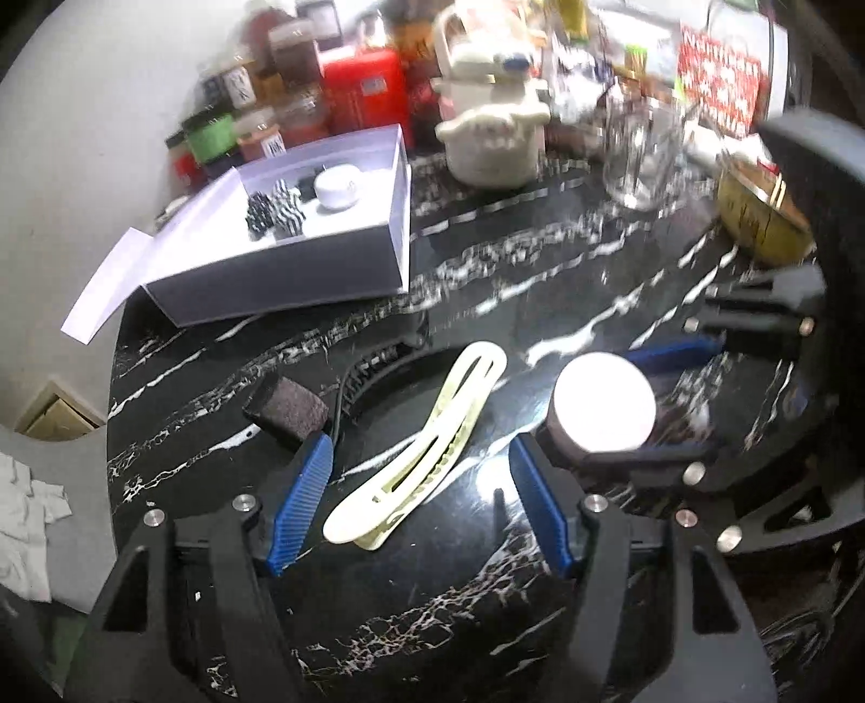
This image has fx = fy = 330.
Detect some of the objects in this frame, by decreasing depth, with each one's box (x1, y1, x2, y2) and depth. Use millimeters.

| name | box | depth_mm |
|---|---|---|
| red plastic container | [322, 49, 414, 148] | 300 |
| white round container | [314, 164, 362, 211] | 290 |
| white ceramic pot | [436, 101, 550, 189] | 245 |
| lavender cardboard box | [62, 125, 411, 344] | 202 |
| clear glass mug | [603, 98, 693, 211] | 201 |
| dark brown sponge block | [243, 372, 329, 447] | 147 |
| white round container | [547, 353, 656, 461] | 126 |

